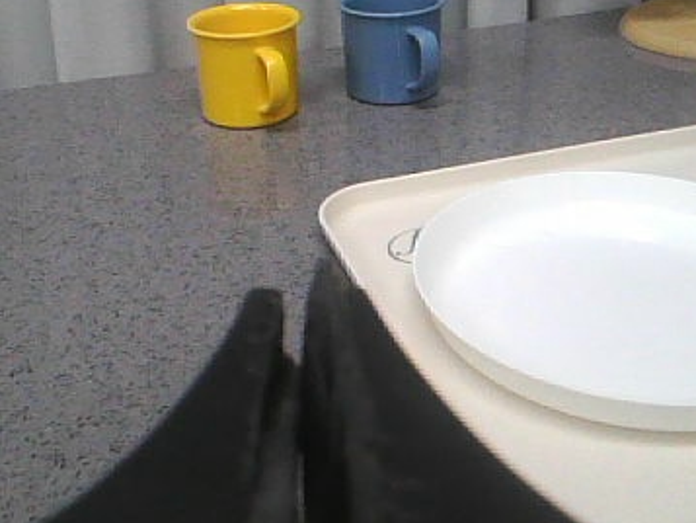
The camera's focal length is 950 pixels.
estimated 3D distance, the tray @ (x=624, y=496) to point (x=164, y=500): 288mm
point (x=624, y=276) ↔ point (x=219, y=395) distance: 382mm
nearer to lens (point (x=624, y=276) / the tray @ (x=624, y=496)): The tray @ (x=624, y=496)
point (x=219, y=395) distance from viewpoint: 90mm
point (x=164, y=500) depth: 71mm
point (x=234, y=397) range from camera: 90mm
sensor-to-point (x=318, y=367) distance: 107mm
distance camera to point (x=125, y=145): 616mm
